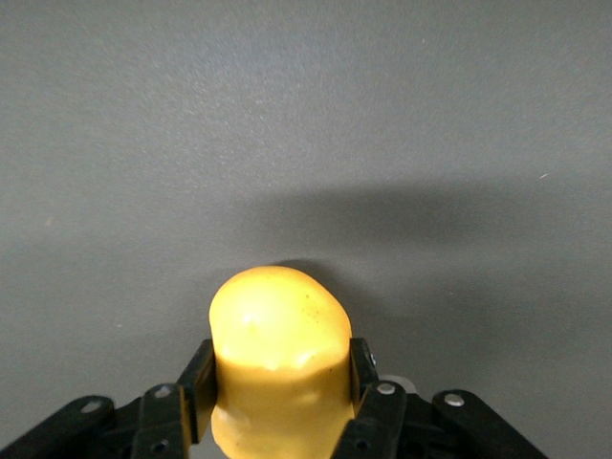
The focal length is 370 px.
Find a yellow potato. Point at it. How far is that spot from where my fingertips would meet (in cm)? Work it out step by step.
Where the fingertips would meet: at (285, 373), depth ≈ 16.4 cm
Yellow potato: at (281, 330), depth ≈ 13.6 cm
Ahead = object depth − fingertip depth = 13.6 − 16.4 = -2.8 cm
Right of the fingertips ≈ 0.0 cm
Down from the fingertips ≈ -2.7 cm
Straight-line distance = √(ahead² + right² + down²) = √((-2.8)² + 0.0² + (-2.7)²) = 3.9 cm
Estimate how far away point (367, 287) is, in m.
0.174
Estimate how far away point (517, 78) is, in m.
0.155
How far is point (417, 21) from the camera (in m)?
0.153
